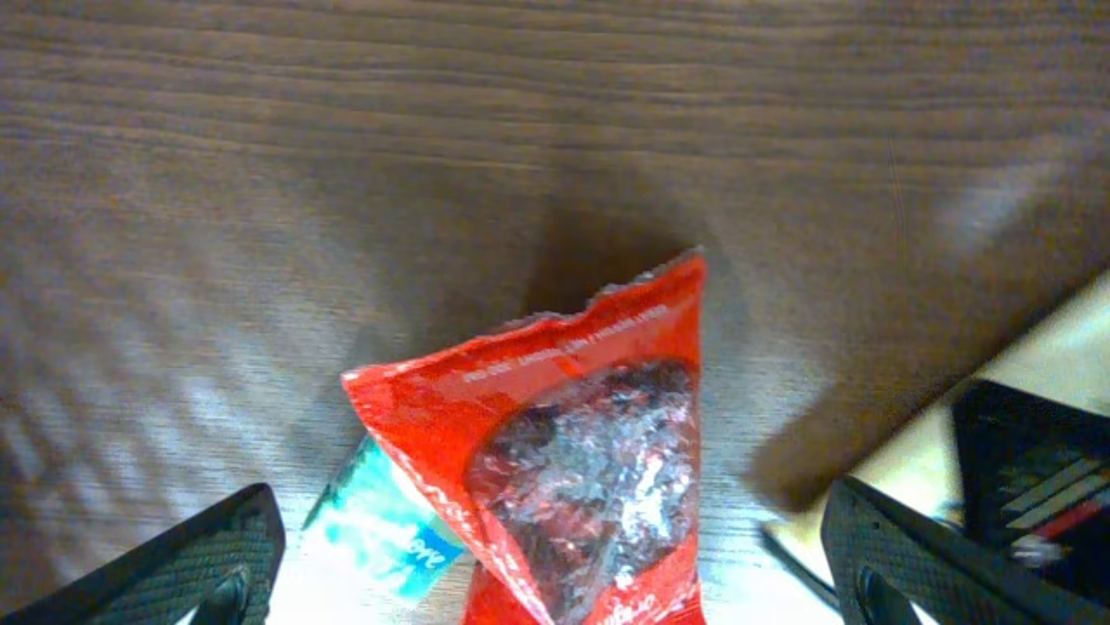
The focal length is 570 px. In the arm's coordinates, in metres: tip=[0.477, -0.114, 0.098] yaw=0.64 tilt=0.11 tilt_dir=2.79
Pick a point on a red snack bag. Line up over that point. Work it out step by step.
Red snack bag: at (533, 424)
Spot straight below the gripper: (568, 348)
Offset right in the image ≈ -0.009 m
Offset up in the image ≈ -0.018 m
Image right, in the arm's axes = (cos(yaw), sin(yaw)) = (cos(0.64), sin(0.64)) = (0.802, 0.597)
Image up, in the arm's axes = (-sin(yaw), cos(yaw)) = (-0.597, 0.802)
Move = offset right × image right + offset up × image up = -0.009 × (0.802, 0.597) + (-0.018) × (-0.597, 0.802) = (0.004, -0.020) m
Target = tip + move = (0.477, -0.114) + (0.004, -0.020) = (0.481, -0.134) m
Distance to move = √(0.004² + (-0.020)²) = 0.02040 m
Lined up before the move (within 0.02 m)? 0.02040 ≥ 0.02, so no
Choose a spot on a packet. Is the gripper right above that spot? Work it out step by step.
Packet: at (378, 535)
Spot straight below the gripper: (568, 348)
Offset right in the image ≈ -0.066 m
Offset up in the image ≈ -0.080 m
Image right, in the arm's axes = (cos(yaw), sin(yaw)) = (cos(0.64), sin(0.64)) = (0.802, 0.597)
Image up, in the arm's axes = (-sin(yaw), cos(yaw)) = (-0.597, 0.802)
Move = offset right × image right + offset up × image up = -0.066 × (0.802, 0.597) + (-0.080) × (-0.597, 0.802) = (-0.005, -0.104) m
Target = tip + move = (0.477, -0.114) + (-0.005, -0.104) = (0.472, -0.218) m
Distance to move = √((-0.005)² + (-0.104)²) = 0.104 m
Lined up (within 0.02 m)? 0.104 ≥ 0.02, so no
